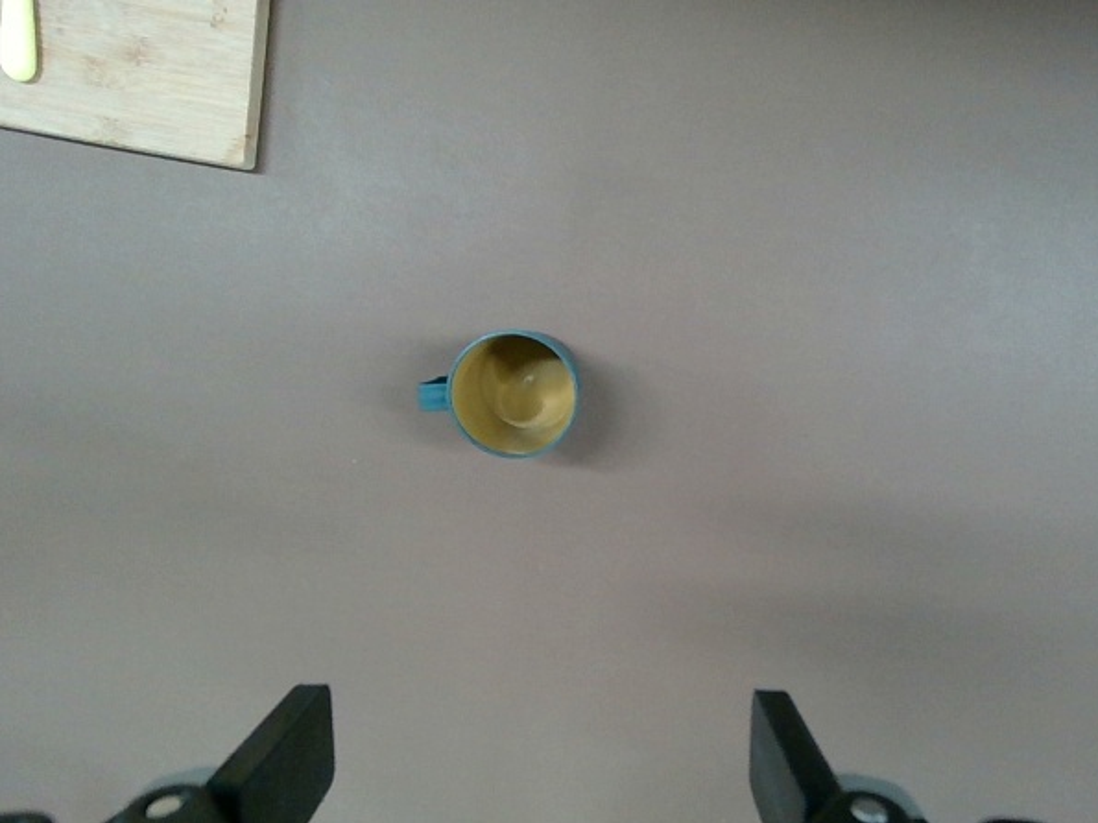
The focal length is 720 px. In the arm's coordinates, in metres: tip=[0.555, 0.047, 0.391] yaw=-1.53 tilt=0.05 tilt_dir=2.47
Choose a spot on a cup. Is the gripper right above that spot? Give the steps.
Cup: at (510, 388)
Spot straight below the gripper: (594, 441)
Error right in the image: about -0.063 m
Error up in the image: about 0.043 m
Image right, in the arm's axes = (cos(yaw), sin(yaw)) = (cos(-1.53), sin(-1.53)) = (0.041, -0.999)
Image up, in the arm's axes = (-sin(yaw), cos(yaw)) = (0.999, 0.041)
Move = error right * image right + error up * image up = -0.063 * (0.041, -0.999) + 0.043 * (0.999, 0.041) = (0.040, 0.065) m
Target = tip + move = (0.555, 0.047) + (0.040, 0.065) = (0.595, 0.112) m
Distance to move = sqrt(0.040^2 + 0.065^2) = 0.076 m
Lined up (within 0.02 m)? 0.076 >= 0.02, so no
